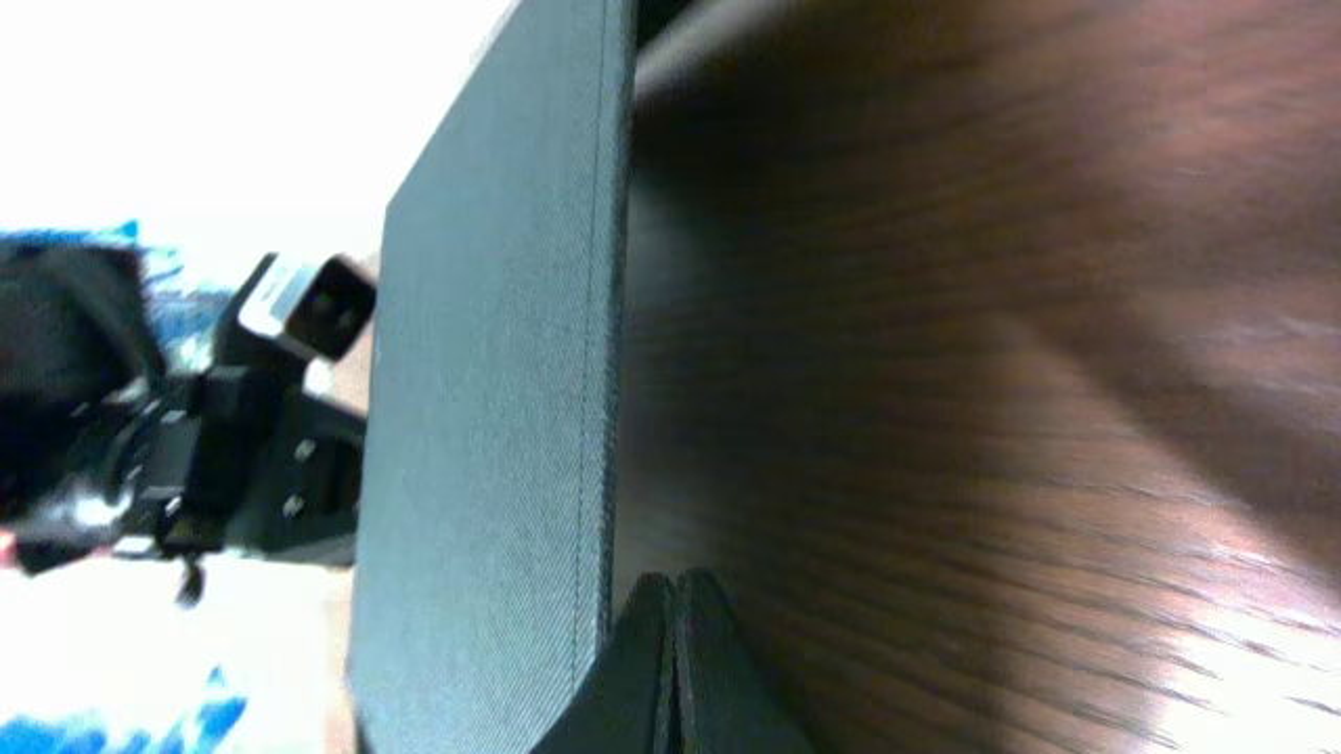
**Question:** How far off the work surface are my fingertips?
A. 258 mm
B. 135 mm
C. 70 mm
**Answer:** C

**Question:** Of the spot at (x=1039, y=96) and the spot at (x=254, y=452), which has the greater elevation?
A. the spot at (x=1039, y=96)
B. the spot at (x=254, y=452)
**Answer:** B

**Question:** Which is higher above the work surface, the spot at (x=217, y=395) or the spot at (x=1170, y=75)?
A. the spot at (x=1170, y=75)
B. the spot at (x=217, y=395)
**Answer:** B

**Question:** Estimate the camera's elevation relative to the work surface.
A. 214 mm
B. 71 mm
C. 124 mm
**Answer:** C

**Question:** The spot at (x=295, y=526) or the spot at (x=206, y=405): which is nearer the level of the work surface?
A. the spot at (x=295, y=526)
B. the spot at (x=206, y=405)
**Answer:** A

